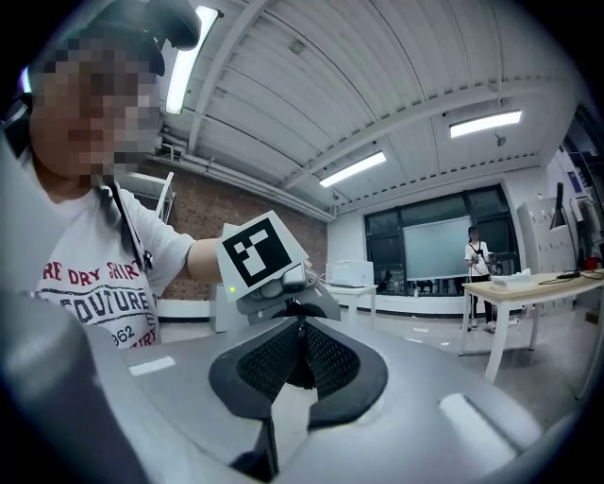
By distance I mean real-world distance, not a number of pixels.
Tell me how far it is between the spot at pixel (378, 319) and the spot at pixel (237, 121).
3.82 m or so.
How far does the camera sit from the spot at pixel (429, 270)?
Roughly 2.30 m from the viewpoint.
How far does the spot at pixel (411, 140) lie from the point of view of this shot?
Its depth is about 1.55 m.
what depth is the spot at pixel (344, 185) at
About 2.89 m.
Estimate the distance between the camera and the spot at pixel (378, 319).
I'd say 2.19 m.
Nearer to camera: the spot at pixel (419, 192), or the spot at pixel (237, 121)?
The spot at pixel (237, 121) sits closer.
